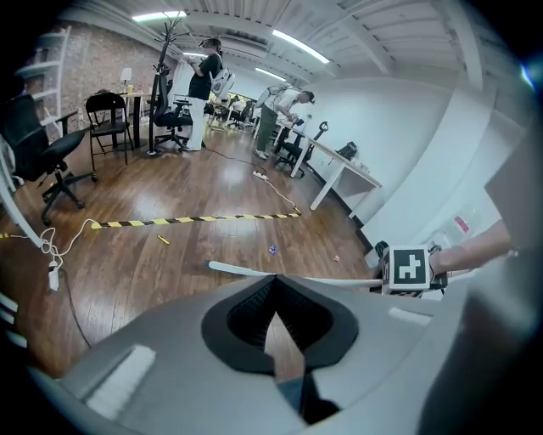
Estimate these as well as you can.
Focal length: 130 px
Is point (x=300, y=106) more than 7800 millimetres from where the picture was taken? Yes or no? No
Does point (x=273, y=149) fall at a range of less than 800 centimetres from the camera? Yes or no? Yes
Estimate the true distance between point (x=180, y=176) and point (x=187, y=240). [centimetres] 80.5 centimetres
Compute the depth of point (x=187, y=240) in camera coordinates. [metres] 0.744 metres
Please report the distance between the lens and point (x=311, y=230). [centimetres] 134.2 centimetres
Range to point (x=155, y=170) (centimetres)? 105.6 centimetres
